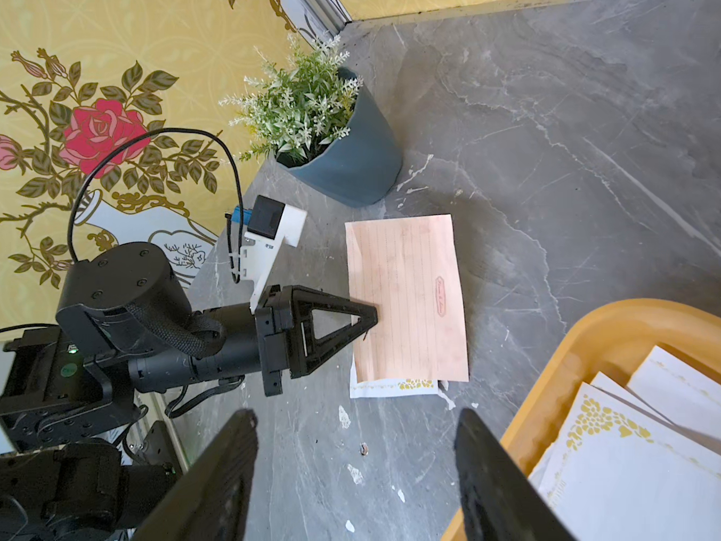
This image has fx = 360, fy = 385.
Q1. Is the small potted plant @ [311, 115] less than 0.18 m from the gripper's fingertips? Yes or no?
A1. no

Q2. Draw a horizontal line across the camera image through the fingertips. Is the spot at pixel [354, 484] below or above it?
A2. The spot at pixel [354, 484] appears below the fingertips in the camera image.

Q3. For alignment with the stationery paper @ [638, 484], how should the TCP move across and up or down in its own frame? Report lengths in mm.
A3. Aligning the claw with the stationery paper @ [638, 484] in the gripper's own frame takes 176 mm right and 141 mm down.

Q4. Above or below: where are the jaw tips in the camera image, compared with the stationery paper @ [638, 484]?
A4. The jaw tips appear above the stationery paper @ [638, 484] in the camera image.

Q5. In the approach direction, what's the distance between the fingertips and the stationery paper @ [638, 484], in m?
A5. Approximately 0.068 m.

